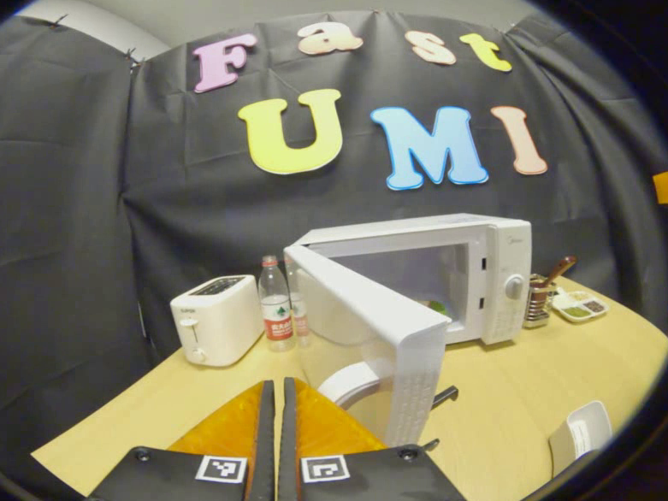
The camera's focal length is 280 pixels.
1. Estimate the real-world distance between the surface at (199, 98) and the surface at (121, 285). In centimetres, please.
84.7
2. Less than 5cm between the lens and the surface at (304, 403)? Reply YES or NO.
NO
3. How far away from the viewer does the surface at (121, 285) sit? In centimetres, please.
72.1
